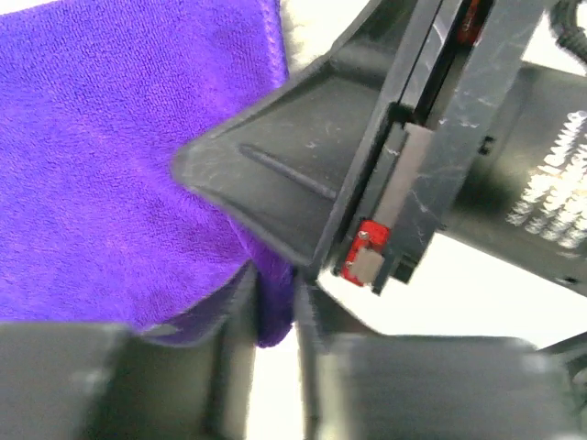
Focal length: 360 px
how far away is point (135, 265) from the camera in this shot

0.168 meters

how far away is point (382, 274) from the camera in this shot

0.094 meters

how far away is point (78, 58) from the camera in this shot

0.138 meters

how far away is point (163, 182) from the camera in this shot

0.156 meters

